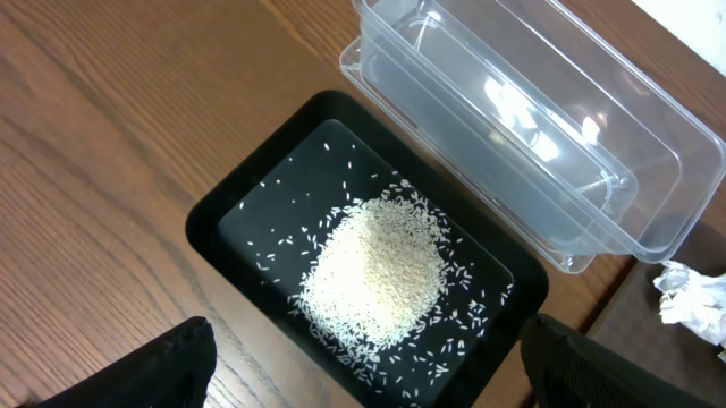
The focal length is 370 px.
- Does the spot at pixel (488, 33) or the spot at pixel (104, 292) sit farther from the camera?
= spot at pixel (488, 33)
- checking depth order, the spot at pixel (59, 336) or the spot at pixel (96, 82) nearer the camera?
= spot at pixel (59, 336)
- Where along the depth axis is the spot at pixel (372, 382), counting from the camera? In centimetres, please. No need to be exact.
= 32
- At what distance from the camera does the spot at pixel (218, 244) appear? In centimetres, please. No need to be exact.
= 33
